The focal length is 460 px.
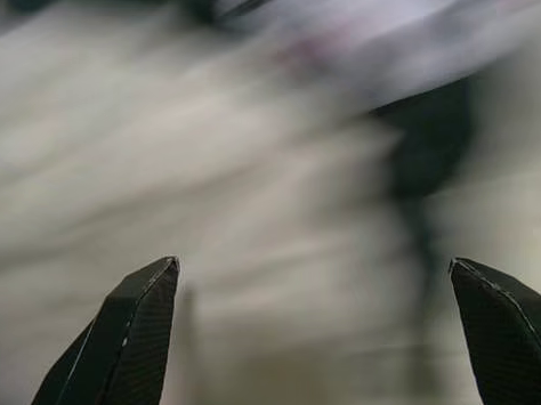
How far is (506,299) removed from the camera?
0.084m

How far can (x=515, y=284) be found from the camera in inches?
3.67

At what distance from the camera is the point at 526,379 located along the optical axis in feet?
0.254

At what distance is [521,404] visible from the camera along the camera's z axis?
80mm

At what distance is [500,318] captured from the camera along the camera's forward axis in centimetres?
8.5

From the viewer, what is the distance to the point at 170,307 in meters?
0.105

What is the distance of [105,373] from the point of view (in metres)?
0.070

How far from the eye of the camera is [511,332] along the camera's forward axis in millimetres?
80

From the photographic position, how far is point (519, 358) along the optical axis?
3.09 inches
